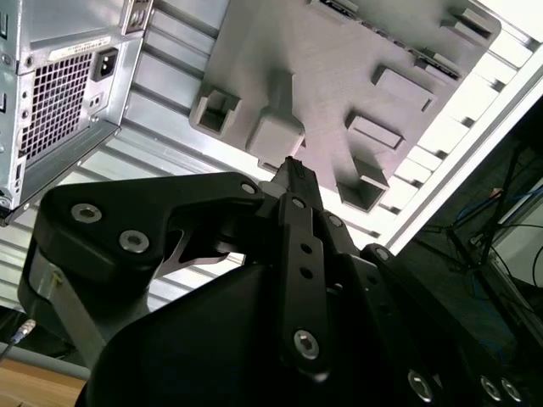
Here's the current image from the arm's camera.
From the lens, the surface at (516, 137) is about 118.4 cm away.
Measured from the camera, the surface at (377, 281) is 9.5 cm away.
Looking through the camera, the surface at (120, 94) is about 32.2 cm away.
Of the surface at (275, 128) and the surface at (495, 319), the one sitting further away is the surface at (495, 319).
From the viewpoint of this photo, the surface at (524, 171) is 124.3 cm away.
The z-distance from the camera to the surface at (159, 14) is 29.4 cm.
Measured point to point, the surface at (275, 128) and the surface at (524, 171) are 141.7 cm apart.
